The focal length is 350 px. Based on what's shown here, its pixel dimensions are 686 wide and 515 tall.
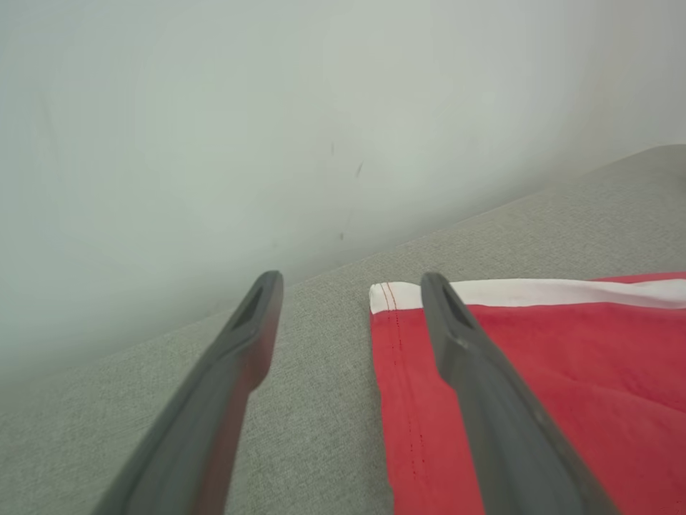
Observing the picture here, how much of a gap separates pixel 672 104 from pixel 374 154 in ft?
2.222

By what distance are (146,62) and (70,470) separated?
0.942ft

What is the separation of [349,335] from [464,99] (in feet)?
1.190

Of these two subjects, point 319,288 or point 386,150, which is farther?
point 386,150

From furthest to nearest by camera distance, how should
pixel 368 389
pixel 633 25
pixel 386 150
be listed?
pixel 633 25, pixel 386 150, pixel 368 389

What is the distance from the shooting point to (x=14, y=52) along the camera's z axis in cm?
23.0

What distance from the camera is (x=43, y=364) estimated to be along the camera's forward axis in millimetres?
358

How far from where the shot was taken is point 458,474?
0.524ft

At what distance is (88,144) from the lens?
0.281 m

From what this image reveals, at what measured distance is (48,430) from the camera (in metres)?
0.184

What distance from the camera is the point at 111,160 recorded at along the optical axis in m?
0.295

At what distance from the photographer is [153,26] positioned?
0.860 feet

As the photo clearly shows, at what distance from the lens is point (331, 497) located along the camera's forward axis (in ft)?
0.511

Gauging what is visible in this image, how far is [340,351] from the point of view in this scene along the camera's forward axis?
22.5 cm

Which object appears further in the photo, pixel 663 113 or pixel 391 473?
pixel 663 113

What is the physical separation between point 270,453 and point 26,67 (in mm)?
313

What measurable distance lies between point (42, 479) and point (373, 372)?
0.185 metres

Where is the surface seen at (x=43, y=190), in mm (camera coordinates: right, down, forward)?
(-254, -57, 280)

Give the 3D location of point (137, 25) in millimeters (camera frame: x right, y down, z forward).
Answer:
(-156, -177, 257)

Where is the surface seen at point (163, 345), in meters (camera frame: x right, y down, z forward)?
(-0.127, 0.062, 0.239)

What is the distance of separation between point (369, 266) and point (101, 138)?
25.0 centimetres

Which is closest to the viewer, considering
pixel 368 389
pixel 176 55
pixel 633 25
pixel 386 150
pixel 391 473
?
pixel 391 473

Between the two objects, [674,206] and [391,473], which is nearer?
[391,473]
